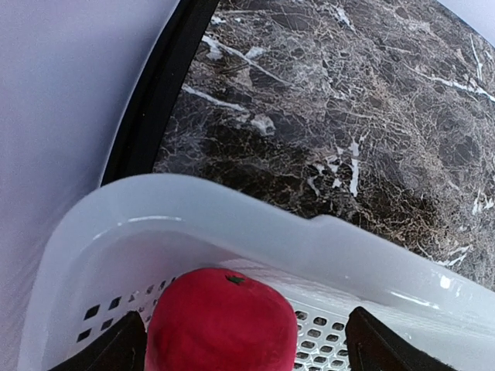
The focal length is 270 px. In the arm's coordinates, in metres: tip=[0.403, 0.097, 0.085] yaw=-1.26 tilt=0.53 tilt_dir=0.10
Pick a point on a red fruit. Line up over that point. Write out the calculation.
Red fruit: at (219, 320)
Spot straight below the gripper: (247, 327)
Gap right in the image ≈ -0.010 m
Gap up in the image ≈ 0.004 m
Image right, in the arm's axes = (cos(yaw), sin(yaw)) = (cos(-1.26), sin(-1.26)) = (0.306, -0.952)
Image up, in the arm's axes = (-sin(yaw), cos(yaw)) = (0.952, 0.306)
Move = gap right × image right + gap up × image up = -0.010 × (0.306, -0.952) + 0.004 × (0.952, 0.306) = (0.001, 0.011) m
Goal = tip + move = (0.403, 0.097) + (0.001, 0.011) = (0.404, 0.108) m
Distance to move = √(0.001² + 0.011²) = 0.011 m
Already lined up (within 0.02 m)? 0.011 < 0.02, so yes
